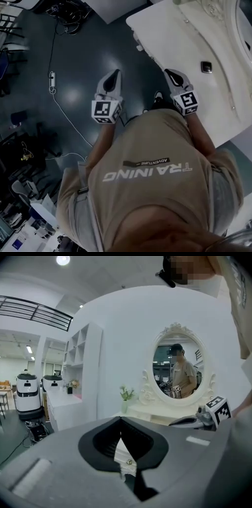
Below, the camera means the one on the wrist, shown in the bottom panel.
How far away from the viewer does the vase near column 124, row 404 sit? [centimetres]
about 68.1 centimetres
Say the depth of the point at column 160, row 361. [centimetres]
about 64.5 centimetres
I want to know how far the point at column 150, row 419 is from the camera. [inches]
about 21.7 inches
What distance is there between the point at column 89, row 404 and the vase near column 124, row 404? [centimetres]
about 60.8 centimetres
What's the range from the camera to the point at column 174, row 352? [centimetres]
about 58.7 centimetres
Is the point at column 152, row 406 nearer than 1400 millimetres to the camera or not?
yes
